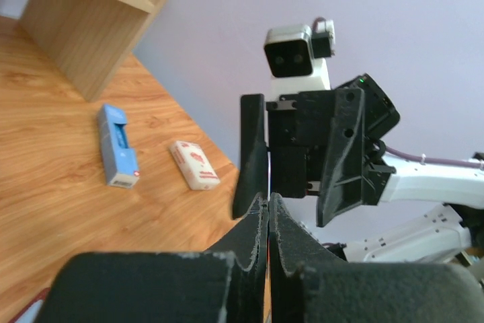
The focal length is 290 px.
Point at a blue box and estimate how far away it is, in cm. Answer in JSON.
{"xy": [117, 155], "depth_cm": 44.4}
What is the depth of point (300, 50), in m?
0.258
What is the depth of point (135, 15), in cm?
46.1
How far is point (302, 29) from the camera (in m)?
0.255
